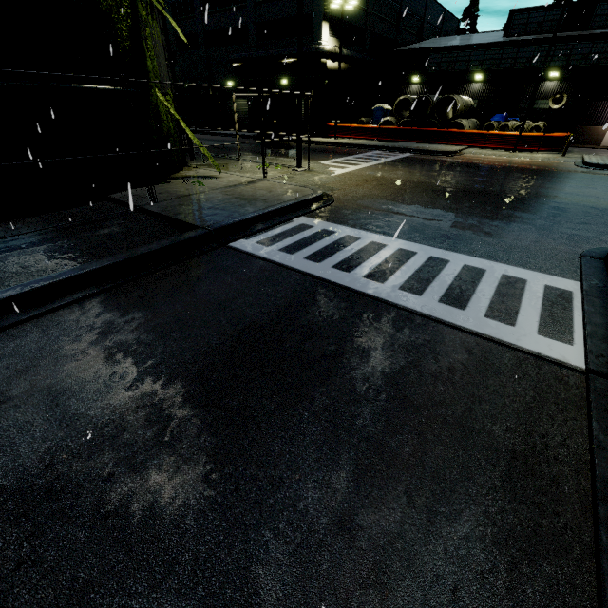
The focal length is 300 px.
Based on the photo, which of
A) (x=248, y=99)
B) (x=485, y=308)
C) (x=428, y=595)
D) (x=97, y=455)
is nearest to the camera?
(x=428, y=595)

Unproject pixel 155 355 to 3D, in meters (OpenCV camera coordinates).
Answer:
(-1.89, 0.66, 3.87)

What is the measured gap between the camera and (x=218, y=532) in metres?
2.27

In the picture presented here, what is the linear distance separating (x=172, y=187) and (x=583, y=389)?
11747 mm

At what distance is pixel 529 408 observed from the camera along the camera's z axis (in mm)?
3275

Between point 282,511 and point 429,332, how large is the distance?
3055mm

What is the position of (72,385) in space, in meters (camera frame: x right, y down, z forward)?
(-2.62, 0.92, 3.44)

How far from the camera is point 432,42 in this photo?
112ft

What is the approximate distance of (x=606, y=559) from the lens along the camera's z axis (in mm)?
2117

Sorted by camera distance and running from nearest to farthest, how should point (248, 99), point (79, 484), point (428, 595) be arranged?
point (428, 595), point (79, 484), point (248, 99)

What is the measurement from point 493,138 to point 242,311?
27.4 meters

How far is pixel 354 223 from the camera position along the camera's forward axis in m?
8.45

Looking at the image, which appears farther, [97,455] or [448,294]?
[448,294]

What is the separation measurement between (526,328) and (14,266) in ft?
29.4

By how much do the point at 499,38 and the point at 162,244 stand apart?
39611mm

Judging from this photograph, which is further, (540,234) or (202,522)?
(540,234)

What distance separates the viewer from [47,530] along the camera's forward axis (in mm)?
2268

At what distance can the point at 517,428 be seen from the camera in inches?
120

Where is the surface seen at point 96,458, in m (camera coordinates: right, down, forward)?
(-1.87, 1.39, 2.74)

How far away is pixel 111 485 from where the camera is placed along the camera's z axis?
8.34 feet

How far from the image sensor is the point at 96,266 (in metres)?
5.32

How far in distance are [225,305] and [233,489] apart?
2.88 m

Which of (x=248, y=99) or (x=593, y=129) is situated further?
(x=248, y=99)
